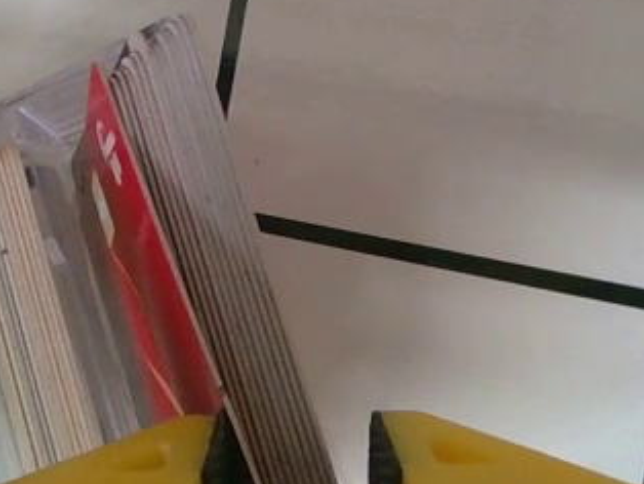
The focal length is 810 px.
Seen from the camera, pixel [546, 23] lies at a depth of 0.161m.
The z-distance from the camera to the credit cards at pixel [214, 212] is 0.098m.
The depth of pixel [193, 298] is 0.097m.
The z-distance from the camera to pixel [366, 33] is 0.169m.
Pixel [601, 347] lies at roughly 0.163m from the camera.
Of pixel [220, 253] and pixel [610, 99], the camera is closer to pixel [220, 253].
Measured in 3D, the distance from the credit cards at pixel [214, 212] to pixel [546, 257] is 0.088m.
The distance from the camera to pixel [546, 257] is 0.164m.
